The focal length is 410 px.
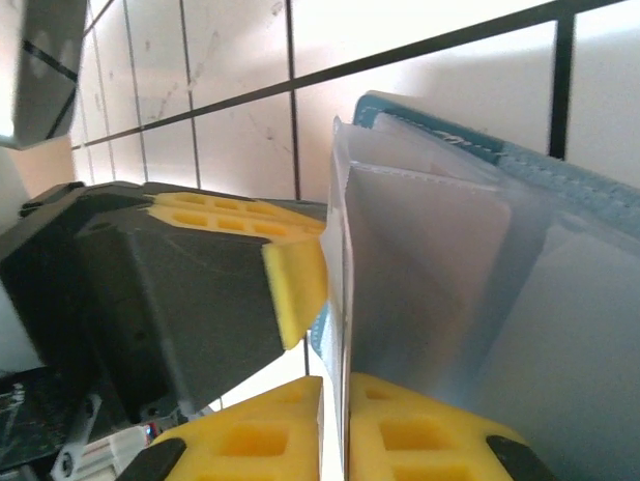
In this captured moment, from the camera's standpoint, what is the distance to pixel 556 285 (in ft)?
0.30

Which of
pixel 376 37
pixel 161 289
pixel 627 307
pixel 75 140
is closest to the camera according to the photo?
pixel 627 307

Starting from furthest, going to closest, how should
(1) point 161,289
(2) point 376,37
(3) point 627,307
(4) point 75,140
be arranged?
(4) point 75,140
(2) point 376,37
(1) point 161,289
(3) point 627,307

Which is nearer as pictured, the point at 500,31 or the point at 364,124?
the point at 500,31

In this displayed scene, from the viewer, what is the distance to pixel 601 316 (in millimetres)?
85

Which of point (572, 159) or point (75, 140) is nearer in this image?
point (572, 159)

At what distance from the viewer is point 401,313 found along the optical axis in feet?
0.36

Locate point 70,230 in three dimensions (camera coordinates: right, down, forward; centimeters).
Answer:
(-6.6, -0.3, 10.8)

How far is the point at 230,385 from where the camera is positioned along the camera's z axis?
0.12 metres

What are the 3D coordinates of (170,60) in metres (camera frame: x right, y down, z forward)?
(-0.091, -0.110, 0.250)

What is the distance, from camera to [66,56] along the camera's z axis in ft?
0.33

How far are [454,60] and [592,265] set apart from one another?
6.1 cm

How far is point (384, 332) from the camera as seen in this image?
11.3cm

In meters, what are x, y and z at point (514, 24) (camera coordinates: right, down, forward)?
(0.045, -0.050, 0.094)

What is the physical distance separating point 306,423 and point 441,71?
3.71 inches

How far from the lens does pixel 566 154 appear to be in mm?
90

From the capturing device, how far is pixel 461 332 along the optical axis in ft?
0.34

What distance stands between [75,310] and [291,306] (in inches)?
2.18

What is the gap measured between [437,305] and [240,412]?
0.188 feet

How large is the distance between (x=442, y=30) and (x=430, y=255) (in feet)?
0.20

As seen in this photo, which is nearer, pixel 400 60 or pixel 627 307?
pixel 627 307

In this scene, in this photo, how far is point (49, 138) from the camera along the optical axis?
0.324ft

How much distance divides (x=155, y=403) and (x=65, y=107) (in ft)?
0.28
